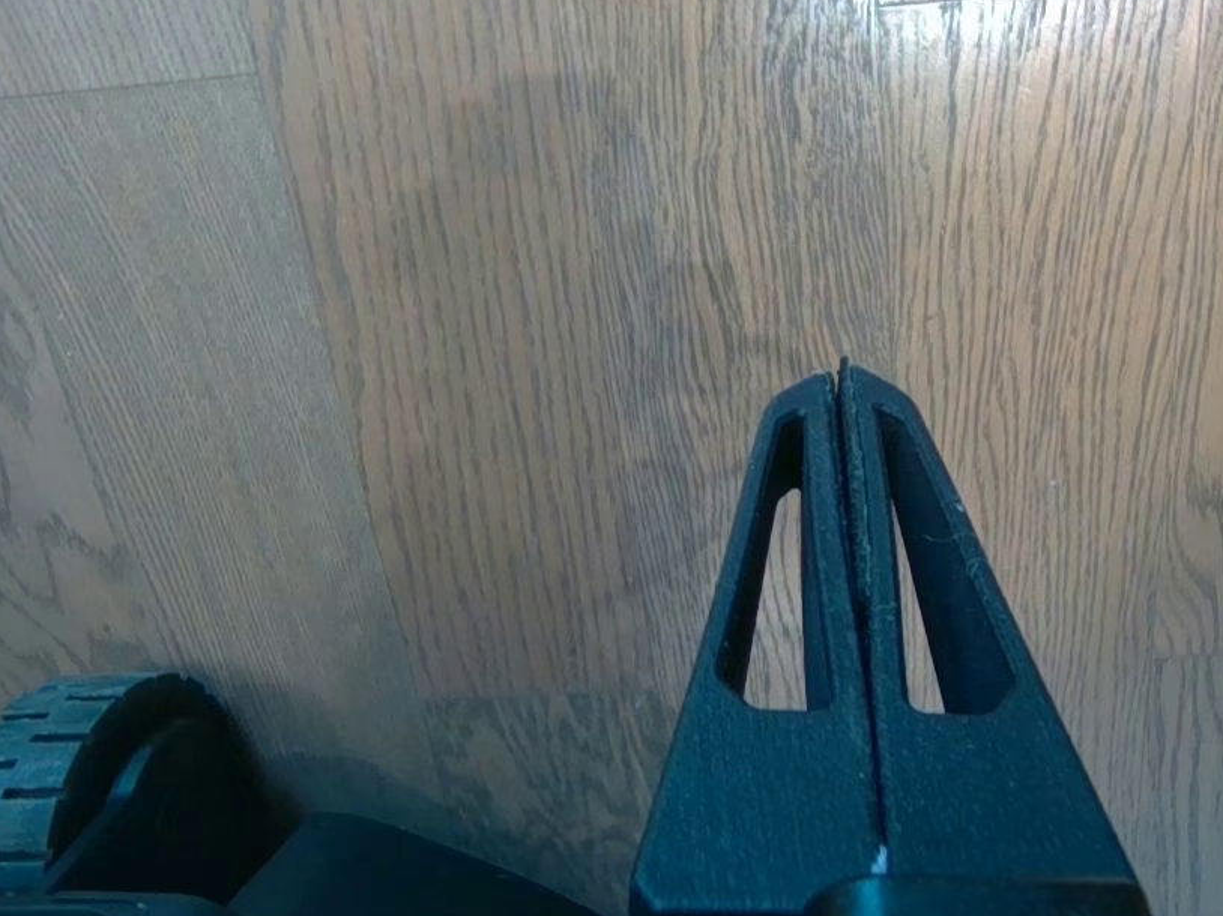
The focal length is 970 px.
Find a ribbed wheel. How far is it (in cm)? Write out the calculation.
Position in the image: (24, 796)
Endpoints: (0, 717), (93, 816)
Size in the image = √((93 - 0)² + (816 - 717)²) = 136 px
Physical size ≈ 6.0 cm
Distance = focal length · physical size / size in the image = 970 · 6.0 / 136 = 42.8 cm
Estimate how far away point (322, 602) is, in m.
0.481
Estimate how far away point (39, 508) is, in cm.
46.6
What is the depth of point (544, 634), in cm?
48.3
